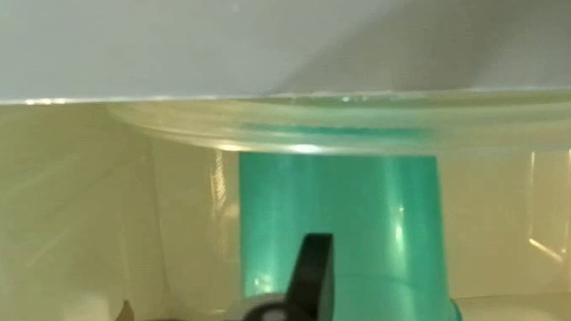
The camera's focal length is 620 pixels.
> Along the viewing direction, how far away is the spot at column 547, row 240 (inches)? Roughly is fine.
17
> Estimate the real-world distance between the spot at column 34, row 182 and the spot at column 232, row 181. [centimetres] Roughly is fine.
18
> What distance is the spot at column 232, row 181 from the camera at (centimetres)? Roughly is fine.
43
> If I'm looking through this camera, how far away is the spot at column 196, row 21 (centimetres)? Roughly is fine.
15
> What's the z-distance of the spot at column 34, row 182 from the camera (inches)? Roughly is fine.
10
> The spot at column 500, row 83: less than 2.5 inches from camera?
no
